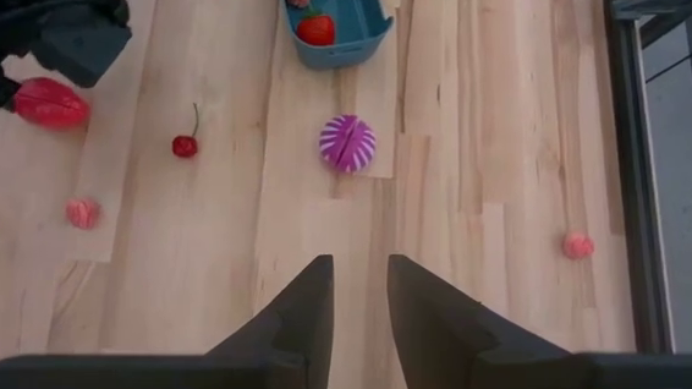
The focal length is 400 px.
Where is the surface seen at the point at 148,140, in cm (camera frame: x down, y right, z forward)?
(-5.7, -20.6, 40.1)

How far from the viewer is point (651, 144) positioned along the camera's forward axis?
1.447 feet

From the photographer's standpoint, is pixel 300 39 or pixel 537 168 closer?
pixel 300 39

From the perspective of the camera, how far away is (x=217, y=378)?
33 millimetres

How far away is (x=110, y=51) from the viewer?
28.8cm

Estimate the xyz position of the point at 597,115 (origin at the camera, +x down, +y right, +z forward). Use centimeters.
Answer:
(-9.0, 28.6, 46.0)

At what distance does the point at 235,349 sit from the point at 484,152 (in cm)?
42.0

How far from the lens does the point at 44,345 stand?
0.349 m

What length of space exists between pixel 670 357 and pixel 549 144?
0.460m

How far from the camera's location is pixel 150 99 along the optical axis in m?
0.411

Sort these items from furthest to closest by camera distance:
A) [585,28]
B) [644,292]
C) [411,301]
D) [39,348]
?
[585,28] > [644,292] > [39,348] > [411,301]

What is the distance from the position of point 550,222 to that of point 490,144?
10.3 cm

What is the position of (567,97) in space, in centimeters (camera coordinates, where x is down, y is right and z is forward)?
(-11.1, 25.3, 46.1)

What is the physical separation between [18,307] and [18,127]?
0.182 metres

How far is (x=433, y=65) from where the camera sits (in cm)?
45.3

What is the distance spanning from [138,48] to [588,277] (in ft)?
1.770

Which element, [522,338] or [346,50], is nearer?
[522,338]

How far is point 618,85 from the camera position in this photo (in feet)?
1.518

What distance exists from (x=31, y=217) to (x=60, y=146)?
7.6 cm

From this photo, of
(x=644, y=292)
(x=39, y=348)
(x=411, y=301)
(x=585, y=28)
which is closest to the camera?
(x=411, y=301)

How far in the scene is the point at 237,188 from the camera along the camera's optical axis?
15.73 inches

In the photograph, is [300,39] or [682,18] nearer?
[300,39]

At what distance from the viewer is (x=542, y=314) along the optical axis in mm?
405
